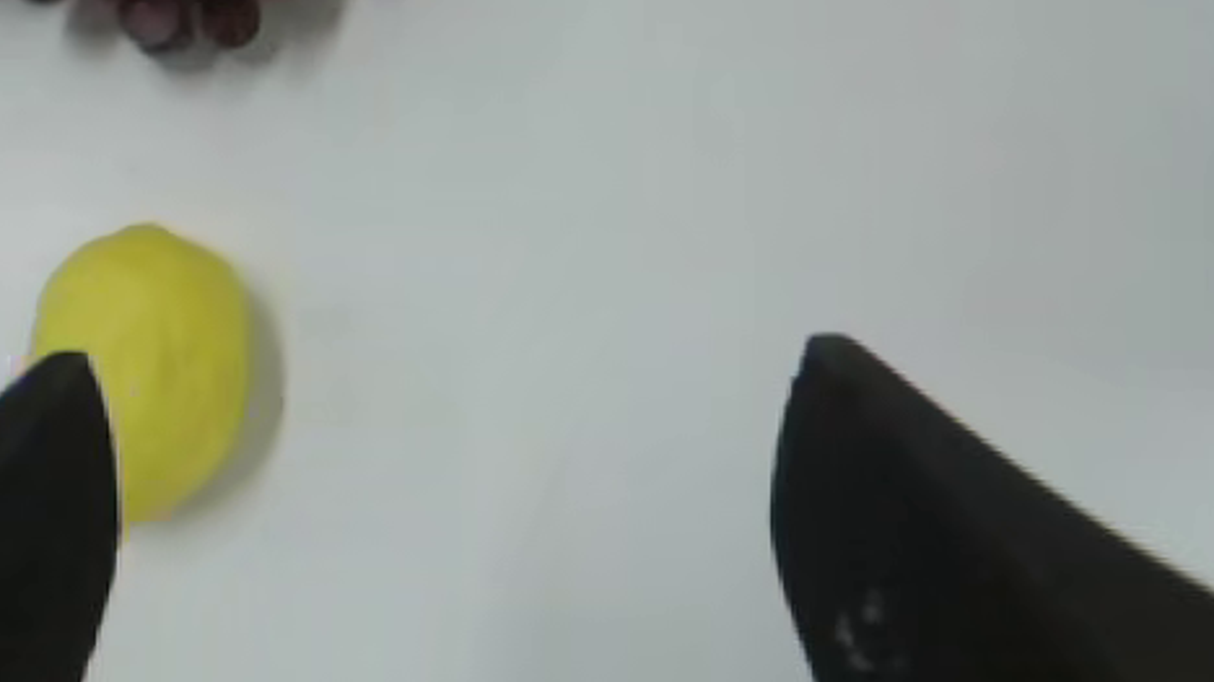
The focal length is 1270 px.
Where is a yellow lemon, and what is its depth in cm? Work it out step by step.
Pixel: (146, 302)
Opposite edges: (91, 245), (219, 465)
Size in pixels = √((219 − 91)² + (465 − 245)²) = 255 px
Actual size ≈ 6.9 cm
Depth = focal length × actual size / size in pixels = 1270 × 6.9 / 255 = 34.4 cm
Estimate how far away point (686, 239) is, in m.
0.413
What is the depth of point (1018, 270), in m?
0.423
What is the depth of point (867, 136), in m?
0.428
